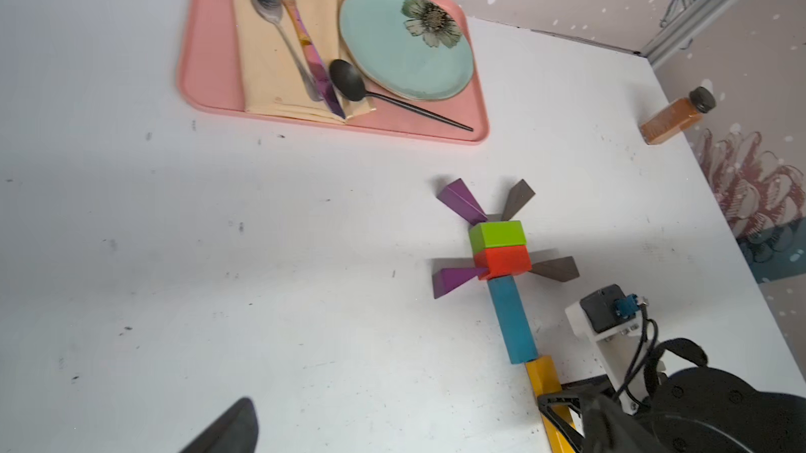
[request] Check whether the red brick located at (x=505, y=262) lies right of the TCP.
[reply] Yep.
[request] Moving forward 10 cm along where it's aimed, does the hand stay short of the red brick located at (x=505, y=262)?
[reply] Yep.
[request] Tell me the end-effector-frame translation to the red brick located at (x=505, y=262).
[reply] 10.0 cm right; 13.2 cm down; 27.0 cm forward.
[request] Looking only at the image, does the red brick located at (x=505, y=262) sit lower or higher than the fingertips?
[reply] Higher.
